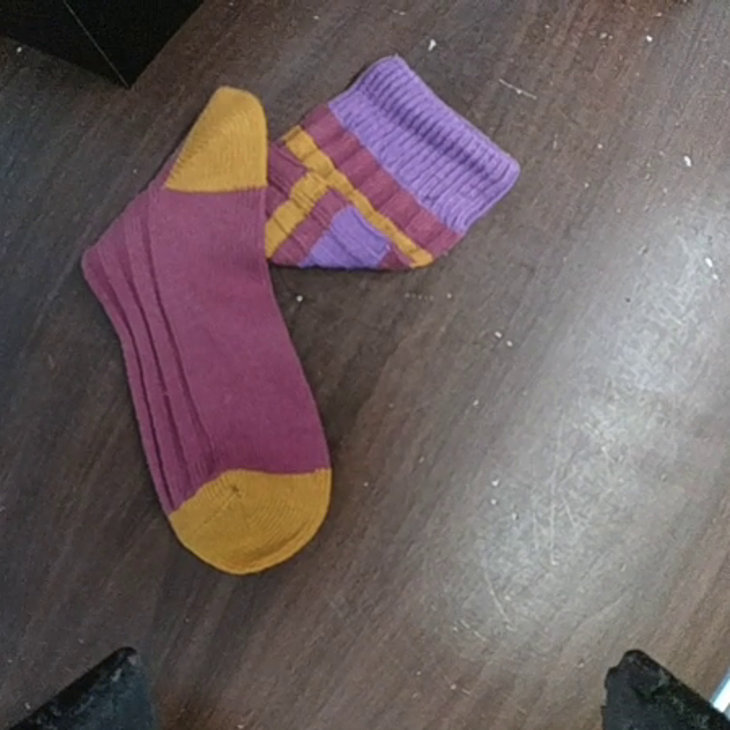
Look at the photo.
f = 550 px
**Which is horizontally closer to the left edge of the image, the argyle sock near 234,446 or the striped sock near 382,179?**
The argyle sock

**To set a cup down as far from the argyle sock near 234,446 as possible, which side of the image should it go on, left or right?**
Right

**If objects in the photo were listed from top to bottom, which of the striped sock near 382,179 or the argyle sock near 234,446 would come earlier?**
The striped sock

